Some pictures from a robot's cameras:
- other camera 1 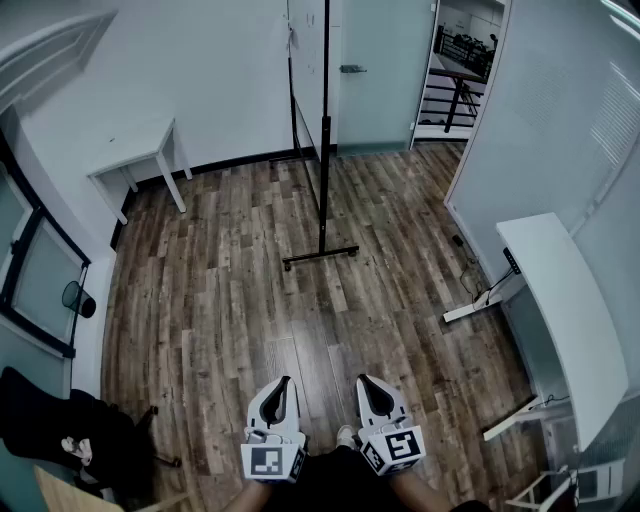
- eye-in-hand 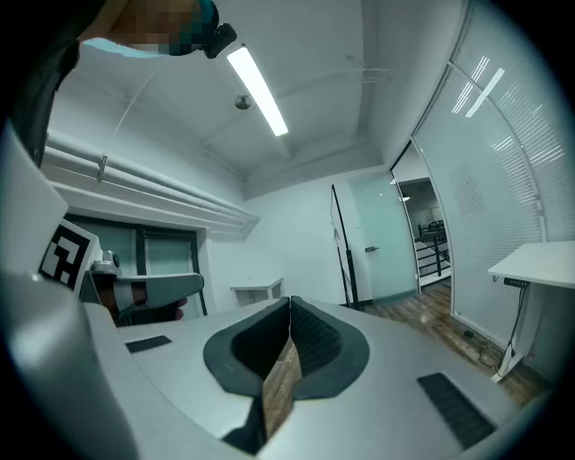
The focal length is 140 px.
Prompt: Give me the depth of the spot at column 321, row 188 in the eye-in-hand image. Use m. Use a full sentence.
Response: The camera is 2.57 m from the spot at column 321, row 188 in the eye-in-hand image.

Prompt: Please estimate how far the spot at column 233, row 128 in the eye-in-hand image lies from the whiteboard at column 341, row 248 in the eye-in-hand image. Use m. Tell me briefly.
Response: Looks like 2.85 m.

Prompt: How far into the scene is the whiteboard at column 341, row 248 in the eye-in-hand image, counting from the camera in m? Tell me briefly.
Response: About 2.28 m.

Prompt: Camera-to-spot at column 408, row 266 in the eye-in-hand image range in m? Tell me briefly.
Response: 1.90 m or so.

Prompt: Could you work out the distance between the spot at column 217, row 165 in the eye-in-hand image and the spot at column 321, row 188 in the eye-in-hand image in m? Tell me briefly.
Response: ~2.15 m

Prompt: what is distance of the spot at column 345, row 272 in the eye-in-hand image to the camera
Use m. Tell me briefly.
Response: Approximately 2.22 m.

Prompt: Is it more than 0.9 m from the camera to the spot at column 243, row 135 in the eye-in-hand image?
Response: yes

